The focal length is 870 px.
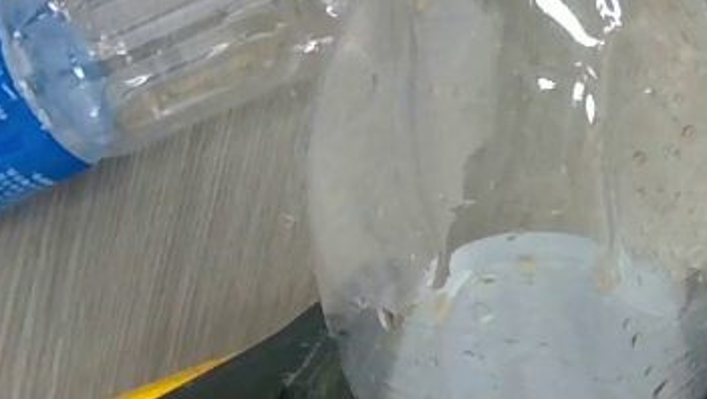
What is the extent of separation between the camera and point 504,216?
85 mm

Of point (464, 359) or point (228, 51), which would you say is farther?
point (228, 51)

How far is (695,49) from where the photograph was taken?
8.7 cm

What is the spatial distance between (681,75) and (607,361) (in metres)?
0.031

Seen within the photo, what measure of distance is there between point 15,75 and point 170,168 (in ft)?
0.212

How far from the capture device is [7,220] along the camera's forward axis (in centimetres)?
33.7

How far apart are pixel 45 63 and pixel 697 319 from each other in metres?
0.227

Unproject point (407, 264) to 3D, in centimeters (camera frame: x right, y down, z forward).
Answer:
(0.6, 0.7, 9.1)

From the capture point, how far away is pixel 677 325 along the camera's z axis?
0.302ft

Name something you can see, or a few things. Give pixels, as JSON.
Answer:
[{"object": "clear plastic cola bottle", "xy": [534, 154]}]

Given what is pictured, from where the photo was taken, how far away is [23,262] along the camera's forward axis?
335 millimetres

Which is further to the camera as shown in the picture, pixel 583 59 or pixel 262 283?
pixel 262 283

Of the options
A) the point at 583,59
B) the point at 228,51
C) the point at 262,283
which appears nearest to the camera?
the point at 583,59

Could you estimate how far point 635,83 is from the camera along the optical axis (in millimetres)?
82

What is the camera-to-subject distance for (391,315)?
0.095 metres

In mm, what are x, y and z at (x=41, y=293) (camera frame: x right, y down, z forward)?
(-104, 32, 332)

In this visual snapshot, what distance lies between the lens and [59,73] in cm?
27.7
